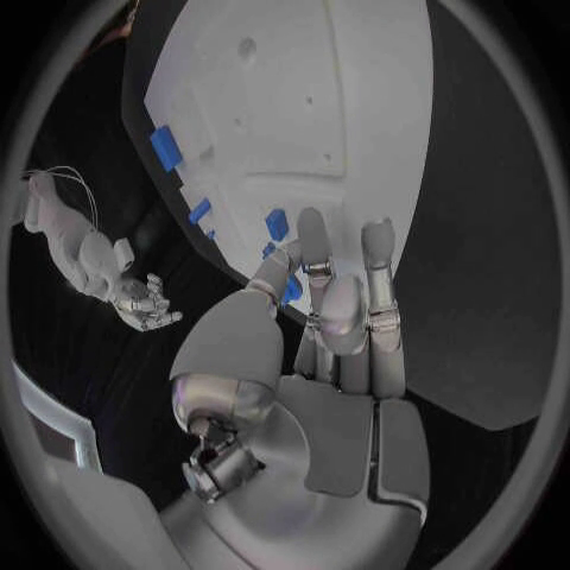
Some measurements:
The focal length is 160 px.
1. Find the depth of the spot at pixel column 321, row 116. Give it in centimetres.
I'd say 7.6 cm.
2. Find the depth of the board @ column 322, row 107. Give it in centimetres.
I'd say 7.2 cm.
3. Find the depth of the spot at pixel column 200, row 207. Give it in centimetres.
I'd say 21.2 cm.
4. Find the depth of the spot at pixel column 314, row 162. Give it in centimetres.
I'd say 10.0 cm.
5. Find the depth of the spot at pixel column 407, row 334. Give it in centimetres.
I'd say 17.0 cm.
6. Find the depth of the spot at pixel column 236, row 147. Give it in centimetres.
I'd say 13.1 cm.
